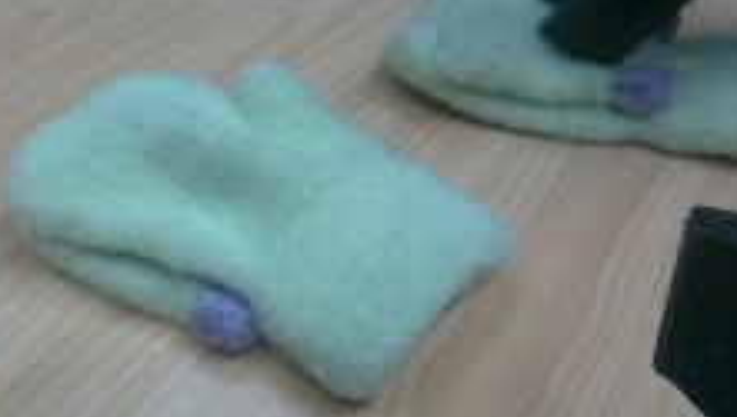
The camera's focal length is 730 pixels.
Quick sanity check: pixel <645, 128> more than 0.09 m out from the camera? -> yes
What's the distance from my viewpoint to pixel <565, 351>? Reply in plain English. -> The camera is separated from pixel <565, 351> by 0.169 m.
So which is further, pixel <468, 21> or pixel <691, 25>? Reply in plain English. -> Between pixel <468, 21> and pixel <691, 25>, the greater distance from the camera belongs to pixel <691, 25>.
Pixel <161, 65> vs pixel <235, 275>, which is nearer the lens? Reply in plain English. -> Out of pixel <161, 65> and pixel <235, 275>, closest to the camera is pixel <235, 275>.
How far away does pixel <441, 121> sit from the point where this was shot? Reply in plain English. -> Measured from the camera, pixel <441, 121> is 0.236 m away.
Pixel <565, 351> and pixel <691, 25>: distance? Reply in plain English. -> Measured point to point, pixel <565, 351> and pixel <691, 25> are 0.180 m apart.
